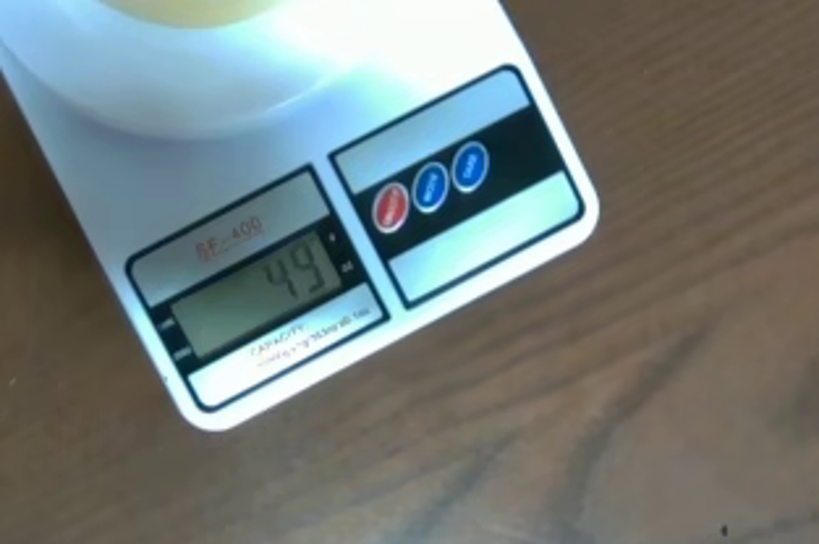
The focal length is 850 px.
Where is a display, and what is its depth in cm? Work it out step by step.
Position in the image: (289, 281)
Endpoints: (183, 332), (329, 259)
Span in the image = √((329 - 183)² + (332 - 259)²) = 163 px
True span ≈ 5.1 cm
Distance from the camera = focal length · true span / span in the image = 850 · 5.1 / 163 = 26.6 cm
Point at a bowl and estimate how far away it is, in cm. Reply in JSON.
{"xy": [218, 6], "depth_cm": 22.5}
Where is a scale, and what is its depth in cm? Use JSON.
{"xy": [375, 189], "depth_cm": 27.0}
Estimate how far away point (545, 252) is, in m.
0.28
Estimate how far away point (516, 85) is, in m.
0.27
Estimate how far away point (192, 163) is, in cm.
26.7
